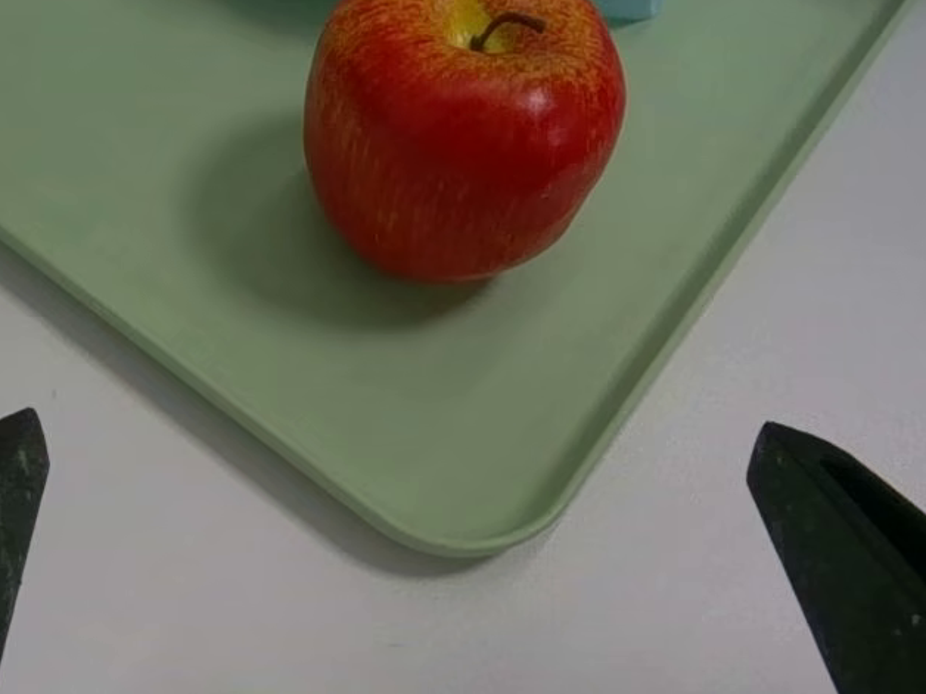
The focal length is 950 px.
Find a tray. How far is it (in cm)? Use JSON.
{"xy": [71, 69], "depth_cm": 28.0}
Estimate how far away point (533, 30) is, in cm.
22.3
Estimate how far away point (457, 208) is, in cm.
22.2
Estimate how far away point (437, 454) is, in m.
0.249
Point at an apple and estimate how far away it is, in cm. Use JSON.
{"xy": [465, 92], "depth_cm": 20.9}
